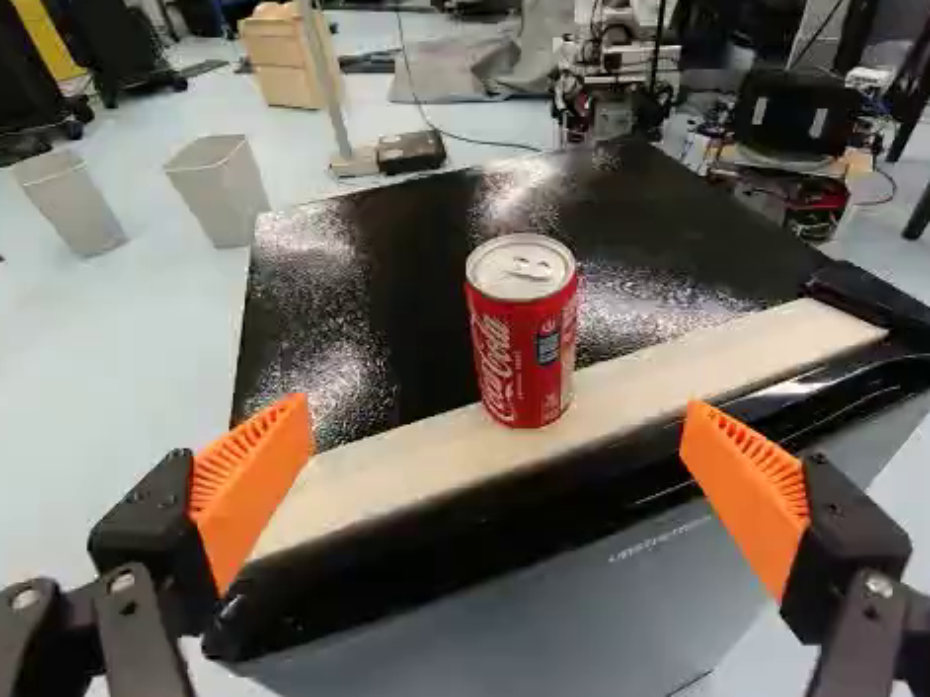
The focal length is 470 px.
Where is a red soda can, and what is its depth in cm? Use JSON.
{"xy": [522, 344], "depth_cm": 23.6}
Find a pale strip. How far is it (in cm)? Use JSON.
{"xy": [366, 490], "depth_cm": 26.6}
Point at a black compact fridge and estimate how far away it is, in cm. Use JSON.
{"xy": [346, 305], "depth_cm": 38.9}
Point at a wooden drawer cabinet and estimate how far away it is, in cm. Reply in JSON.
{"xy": [289, 64], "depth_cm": 316.7}
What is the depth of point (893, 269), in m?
1.598
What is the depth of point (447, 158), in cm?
256.3
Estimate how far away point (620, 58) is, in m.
2.130
